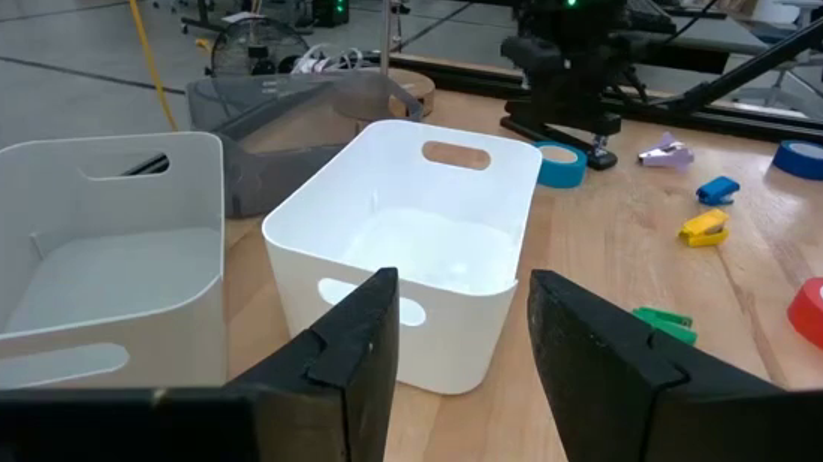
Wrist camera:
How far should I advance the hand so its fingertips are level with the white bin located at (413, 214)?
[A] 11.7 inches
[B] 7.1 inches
[A] 11.7 inches
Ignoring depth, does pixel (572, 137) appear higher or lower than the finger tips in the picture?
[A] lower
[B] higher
[B] higher
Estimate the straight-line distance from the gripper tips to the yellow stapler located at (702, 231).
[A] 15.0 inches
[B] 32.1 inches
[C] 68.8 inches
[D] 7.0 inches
[A] 15.0 inches
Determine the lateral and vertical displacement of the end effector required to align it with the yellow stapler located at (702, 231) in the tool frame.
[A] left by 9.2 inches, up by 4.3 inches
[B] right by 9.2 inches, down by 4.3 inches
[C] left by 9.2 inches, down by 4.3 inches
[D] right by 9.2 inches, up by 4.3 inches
[B] right by 9.2 inches, down by 4.3 inches
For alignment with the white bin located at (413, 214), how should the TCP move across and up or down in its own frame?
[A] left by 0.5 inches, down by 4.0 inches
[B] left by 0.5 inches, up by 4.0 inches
[A] left by 0.5 inches, down by 4.0 inches
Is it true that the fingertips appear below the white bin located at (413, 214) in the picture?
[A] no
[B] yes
[B] yes
